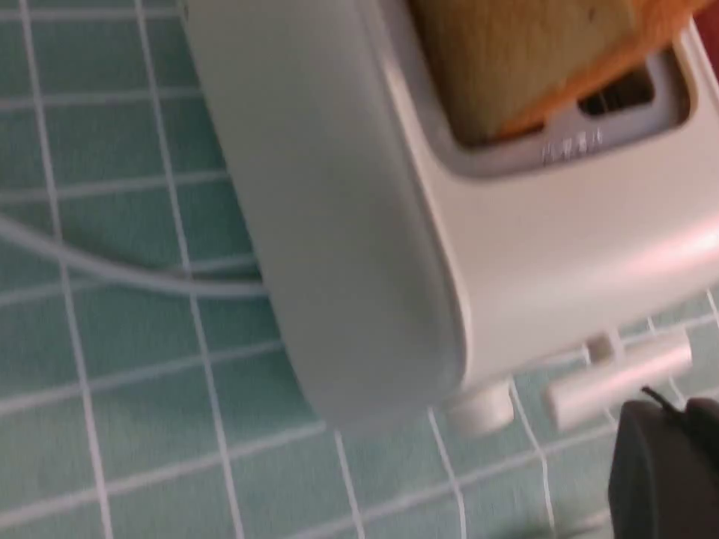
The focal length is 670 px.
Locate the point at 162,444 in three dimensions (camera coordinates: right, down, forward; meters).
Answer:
(-0.080, 0.072, 0.285)

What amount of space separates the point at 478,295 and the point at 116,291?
18.3 cm

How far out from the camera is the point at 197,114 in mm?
320

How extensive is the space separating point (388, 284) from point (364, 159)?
3.5cm

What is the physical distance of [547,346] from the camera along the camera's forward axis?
0.18 m

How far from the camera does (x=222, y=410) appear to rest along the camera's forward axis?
0.29m

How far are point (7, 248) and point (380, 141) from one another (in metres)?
0.18

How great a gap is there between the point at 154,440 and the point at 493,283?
0.586ft

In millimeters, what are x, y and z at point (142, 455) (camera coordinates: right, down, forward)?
(-87, 76, 282)

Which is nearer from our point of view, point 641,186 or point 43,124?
point 641,186

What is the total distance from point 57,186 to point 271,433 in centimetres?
13.8

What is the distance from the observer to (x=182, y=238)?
12.06 inches

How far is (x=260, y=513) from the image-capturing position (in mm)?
288

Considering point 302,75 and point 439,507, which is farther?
point 439,507

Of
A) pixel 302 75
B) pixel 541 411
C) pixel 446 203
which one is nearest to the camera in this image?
pixel 446 203

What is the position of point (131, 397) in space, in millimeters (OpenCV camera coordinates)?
(-93, 52, 285)

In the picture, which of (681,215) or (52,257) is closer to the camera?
(681,215)

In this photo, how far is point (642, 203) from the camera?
191 mm

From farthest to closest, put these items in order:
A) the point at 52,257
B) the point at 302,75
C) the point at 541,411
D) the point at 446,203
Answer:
the point at 541,411 > the point at 52,257 > the point at 302,75 > the point at 446,203

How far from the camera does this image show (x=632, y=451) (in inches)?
4.10

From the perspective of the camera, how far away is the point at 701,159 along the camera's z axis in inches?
7.97

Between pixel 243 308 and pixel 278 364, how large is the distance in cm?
3.0

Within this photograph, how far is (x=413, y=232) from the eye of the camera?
17.1cm
